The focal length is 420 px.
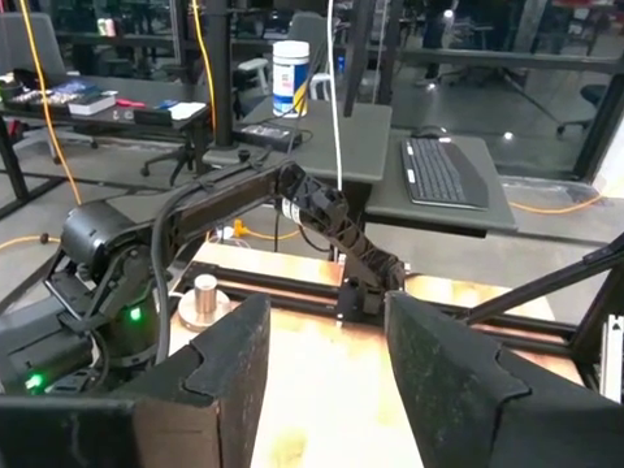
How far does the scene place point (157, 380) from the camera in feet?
0.198

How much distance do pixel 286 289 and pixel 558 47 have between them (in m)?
3.522

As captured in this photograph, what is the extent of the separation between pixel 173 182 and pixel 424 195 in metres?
2.560

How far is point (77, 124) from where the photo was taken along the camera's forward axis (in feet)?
6.488

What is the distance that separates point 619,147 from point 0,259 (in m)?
4.242

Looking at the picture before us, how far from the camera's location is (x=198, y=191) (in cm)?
37.6

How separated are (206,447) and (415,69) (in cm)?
395.2

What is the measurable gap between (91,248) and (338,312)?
1.846 ft

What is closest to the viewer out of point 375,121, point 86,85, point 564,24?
point 375,121

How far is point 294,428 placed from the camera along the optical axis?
613 millimetres

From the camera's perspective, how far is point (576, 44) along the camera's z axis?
332.9cm

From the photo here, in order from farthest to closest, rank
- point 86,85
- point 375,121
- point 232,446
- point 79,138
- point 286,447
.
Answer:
point 79,138 → point 86,85 → point 375,121 → point 286,447 → point 232,446

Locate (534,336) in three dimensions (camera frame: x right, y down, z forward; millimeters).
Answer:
(403, 186, 794)

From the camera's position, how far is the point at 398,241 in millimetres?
2641

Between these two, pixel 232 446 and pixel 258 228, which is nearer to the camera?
pixel 232 446

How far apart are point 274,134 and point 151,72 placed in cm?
290.9

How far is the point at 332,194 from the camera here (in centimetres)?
49.6

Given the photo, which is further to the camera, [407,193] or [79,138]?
[79,138]

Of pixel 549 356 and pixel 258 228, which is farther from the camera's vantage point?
pixel 258 228

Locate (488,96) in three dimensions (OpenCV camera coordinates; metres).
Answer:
(1.455, -1.142, 3.625)

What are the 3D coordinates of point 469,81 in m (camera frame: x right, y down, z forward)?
(1.302, -1.270, 3.610)

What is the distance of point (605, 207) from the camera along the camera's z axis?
3243 millimetres

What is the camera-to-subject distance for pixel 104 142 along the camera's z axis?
3.947 meters
